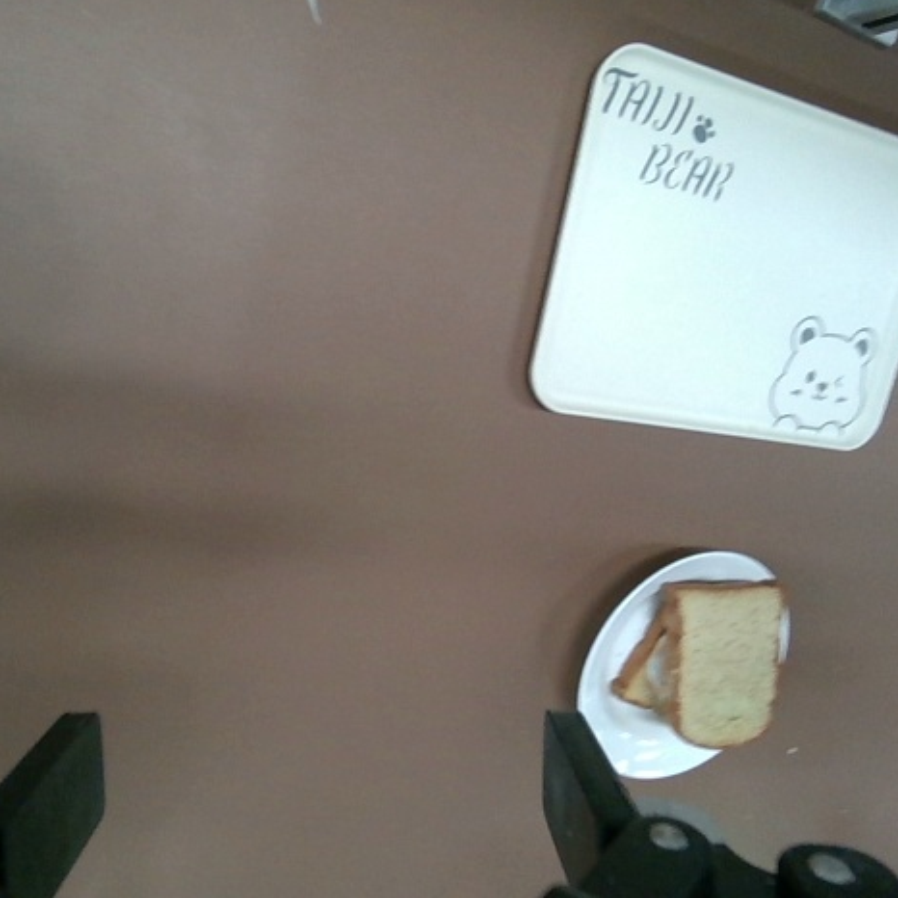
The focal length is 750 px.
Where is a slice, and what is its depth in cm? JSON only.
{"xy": [723, 627], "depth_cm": 62.2}
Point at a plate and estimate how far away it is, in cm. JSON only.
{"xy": [642, 744], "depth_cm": 67.6}
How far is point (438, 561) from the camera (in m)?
0.574
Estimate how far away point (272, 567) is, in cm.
53.0
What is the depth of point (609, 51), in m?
0.514
